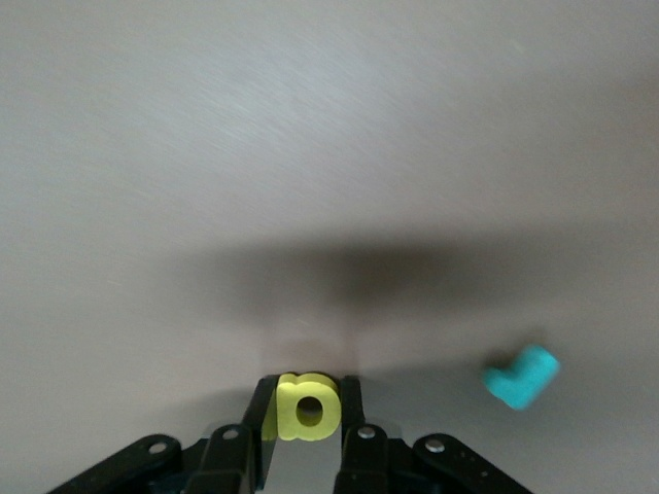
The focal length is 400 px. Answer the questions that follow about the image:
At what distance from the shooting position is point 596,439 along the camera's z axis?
16.2cm

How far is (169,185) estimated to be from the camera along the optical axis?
14.8 cm

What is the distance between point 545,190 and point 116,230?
16.1 cm

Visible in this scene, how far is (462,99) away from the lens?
5.57 inches

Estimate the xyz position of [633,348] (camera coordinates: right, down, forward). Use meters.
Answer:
(0.118, 0.038, 0.155)

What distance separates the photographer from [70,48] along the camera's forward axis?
0.463ft

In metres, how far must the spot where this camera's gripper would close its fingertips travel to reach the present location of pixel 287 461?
0.03

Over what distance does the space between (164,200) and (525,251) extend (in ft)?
0.45

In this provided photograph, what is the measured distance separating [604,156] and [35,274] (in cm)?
22.0

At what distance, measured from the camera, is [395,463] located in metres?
0.11

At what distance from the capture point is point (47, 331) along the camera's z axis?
15.8 centimetres

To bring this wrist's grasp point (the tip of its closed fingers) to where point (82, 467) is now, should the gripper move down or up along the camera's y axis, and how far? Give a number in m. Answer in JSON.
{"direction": "down", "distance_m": 0.029}

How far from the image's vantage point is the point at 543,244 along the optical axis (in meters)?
0.15

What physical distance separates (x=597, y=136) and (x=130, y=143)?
17.0 centimetres

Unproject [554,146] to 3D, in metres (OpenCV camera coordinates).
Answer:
(0.080, -0.038, 0.143)

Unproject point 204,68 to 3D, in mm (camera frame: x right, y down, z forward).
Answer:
(-46, -65, 141)

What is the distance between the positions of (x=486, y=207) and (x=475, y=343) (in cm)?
5.3

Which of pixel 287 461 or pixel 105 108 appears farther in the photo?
pixel 287 461

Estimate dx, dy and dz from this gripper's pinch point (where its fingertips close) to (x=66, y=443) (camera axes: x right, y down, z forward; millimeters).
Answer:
(-101, 18, 2)

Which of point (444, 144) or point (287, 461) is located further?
point (287, 461)

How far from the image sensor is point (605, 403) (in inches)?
6.26

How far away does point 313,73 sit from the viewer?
5.55 inches

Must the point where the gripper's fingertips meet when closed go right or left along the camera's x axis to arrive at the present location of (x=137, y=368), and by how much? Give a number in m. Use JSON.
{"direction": "left", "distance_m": 0.068}

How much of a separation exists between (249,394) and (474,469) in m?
0.09
